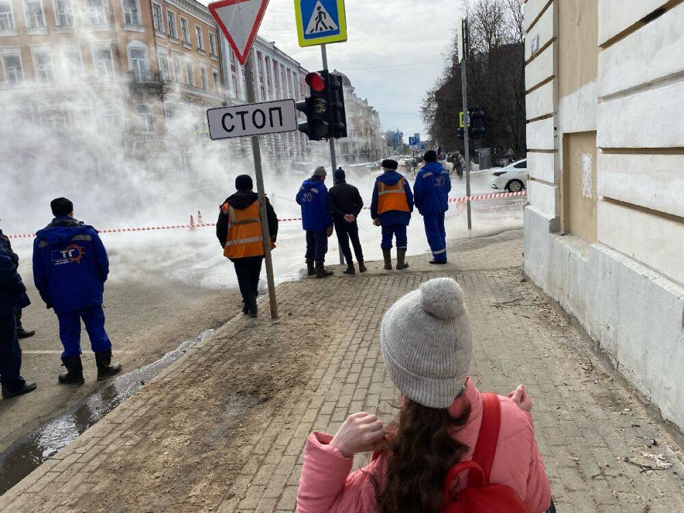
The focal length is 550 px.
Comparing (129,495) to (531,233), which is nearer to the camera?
(129,495)

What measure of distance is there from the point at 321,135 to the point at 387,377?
208 inches

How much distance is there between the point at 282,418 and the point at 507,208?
15.6m

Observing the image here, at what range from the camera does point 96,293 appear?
5.64 metres

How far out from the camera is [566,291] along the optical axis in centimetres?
566

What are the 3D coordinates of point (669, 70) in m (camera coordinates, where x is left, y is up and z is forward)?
(-1.95, 1.11, 3.26)

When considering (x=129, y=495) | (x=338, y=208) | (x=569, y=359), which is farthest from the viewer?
(x=338, y=208)

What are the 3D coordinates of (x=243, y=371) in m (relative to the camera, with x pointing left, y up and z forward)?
(0.94, -1.09, 5.20)

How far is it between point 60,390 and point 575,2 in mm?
6377

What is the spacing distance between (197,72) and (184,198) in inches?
776

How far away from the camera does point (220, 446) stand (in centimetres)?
379

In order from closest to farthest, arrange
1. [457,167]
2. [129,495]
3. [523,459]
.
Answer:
1. [523,459]
2. [129,495]
3. [457,167]

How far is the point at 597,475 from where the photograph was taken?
2.99m

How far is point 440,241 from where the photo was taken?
9.45m

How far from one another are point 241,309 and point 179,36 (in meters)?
36.8

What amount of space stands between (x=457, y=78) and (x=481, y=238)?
107 ft

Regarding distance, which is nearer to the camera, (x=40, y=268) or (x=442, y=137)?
(x=40, y=268)

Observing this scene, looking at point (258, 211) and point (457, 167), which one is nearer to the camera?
point (258, 211)

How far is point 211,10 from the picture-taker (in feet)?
20.0

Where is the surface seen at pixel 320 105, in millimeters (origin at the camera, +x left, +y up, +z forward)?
(352, 2465, 8961)

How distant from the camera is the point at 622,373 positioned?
4039 mm

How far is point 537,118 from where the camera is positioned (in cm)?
708

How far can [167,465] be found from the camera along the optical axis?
360 cm
